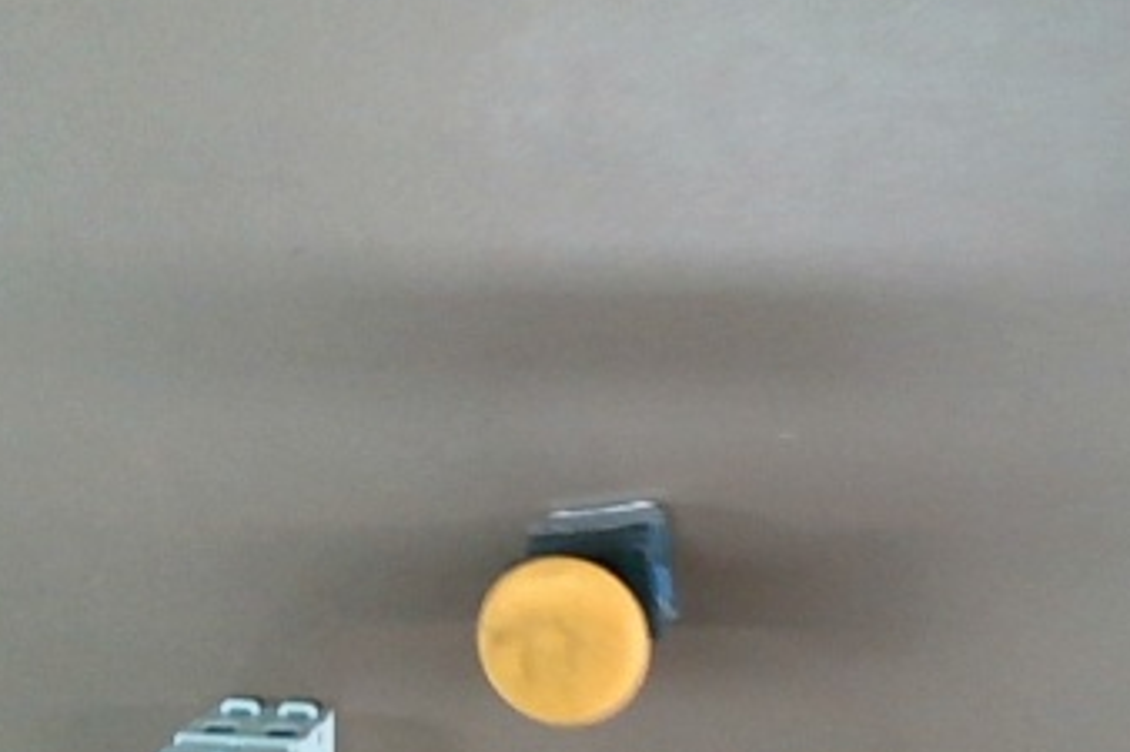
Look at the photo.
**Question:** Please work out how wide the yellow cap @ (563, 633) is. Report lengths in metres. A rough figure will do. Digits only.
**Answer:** 0.04

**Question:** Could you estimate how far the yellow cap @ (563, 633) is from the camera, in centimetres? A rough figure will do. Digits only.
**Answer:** 29

